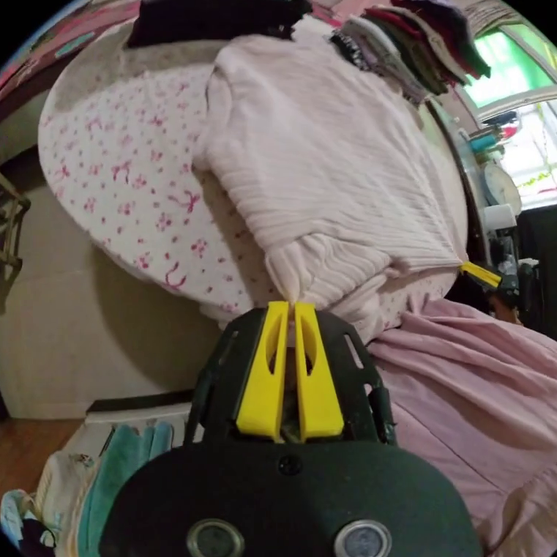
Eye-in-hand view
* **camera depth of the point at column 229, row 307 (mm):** 233
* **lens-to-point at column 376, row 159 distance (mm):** 357
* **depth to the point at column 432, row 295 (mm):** 403
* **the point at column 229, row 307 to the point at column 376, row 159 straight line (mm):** 396
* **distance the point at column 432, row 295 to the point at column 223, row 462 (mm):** 526
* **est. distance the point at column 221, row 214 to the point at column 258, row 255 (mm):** 68
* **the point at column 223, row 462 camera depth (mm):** 41
